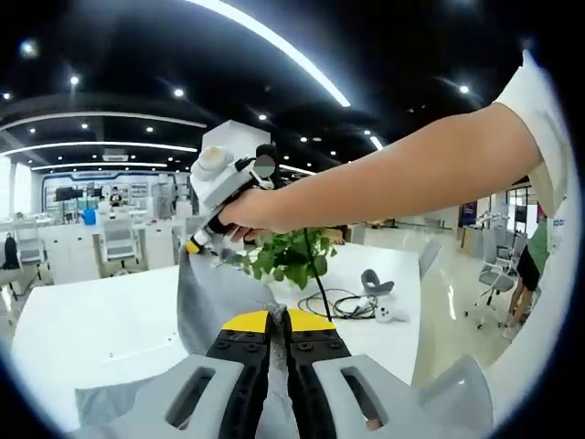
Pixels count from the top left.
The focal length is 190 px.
Need the farther of point [350, 123] and point [144, 284] from the camera.
Point [350, 123].
Has point [441, 271] got more than 1.3m of space between it and the camera? Yes or no?
Yes.
Tell me if point [260, 122] is nearer to the camera than 2.3m. Yes or no?
No.
How much distance separates the camera from point [394, 129]? Round it.
Roughly 3.4m.
Guess how far point [411, 225] is from the lens. Round it.
Roughly 5.6m.
Between point [260, 122] and point [441, 271], what's the distance? Round it.
Roughly 4.8m.
From where this photo was taken, how far away is point [268, 60]? Round it.
Roughly 1.9m.
